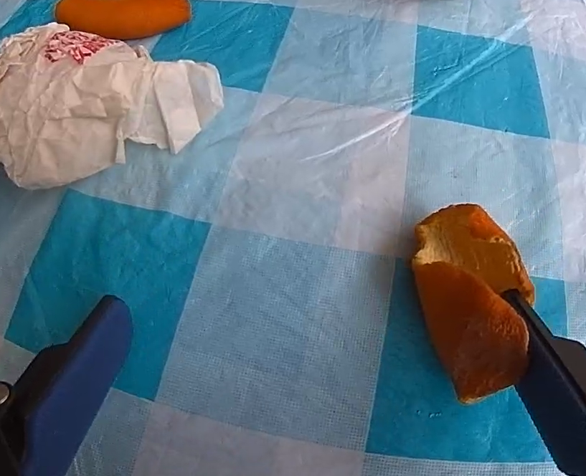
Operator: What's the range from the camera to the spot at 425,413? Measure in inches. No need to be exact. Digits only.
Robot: 4
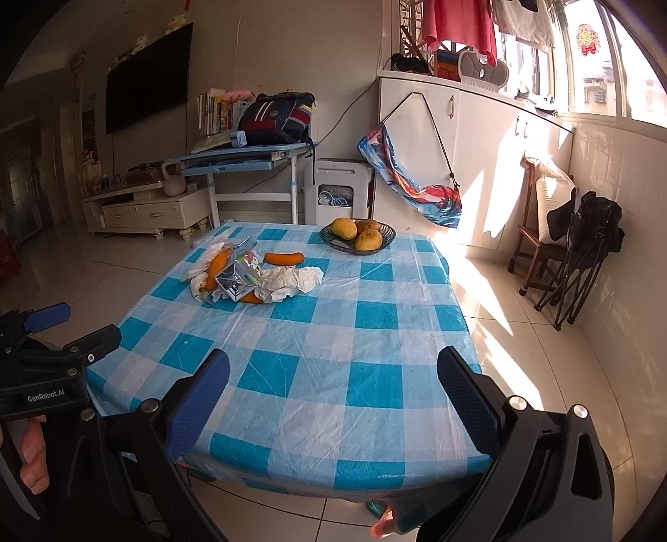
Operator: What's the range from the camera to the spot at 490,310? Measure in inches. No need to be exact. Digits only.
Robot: 40
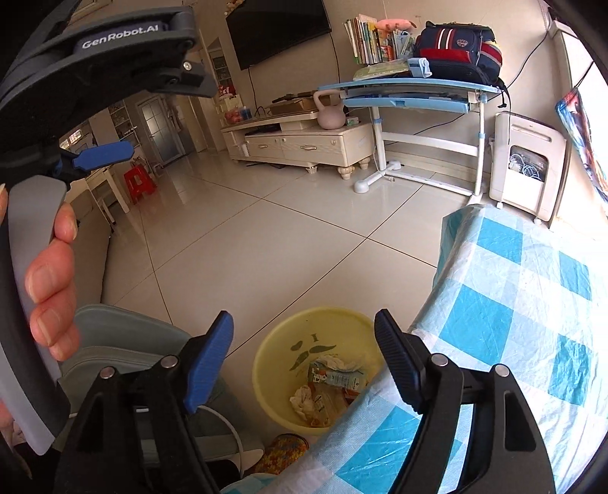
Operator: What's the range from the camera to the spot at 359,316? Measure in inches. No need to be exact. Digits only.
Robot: 16
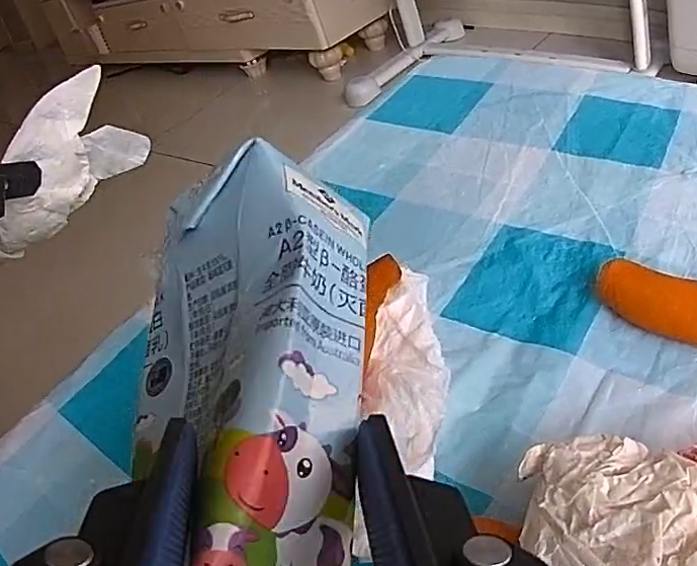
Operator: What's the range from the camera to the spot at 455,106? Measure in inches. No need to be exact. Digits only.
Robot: 13
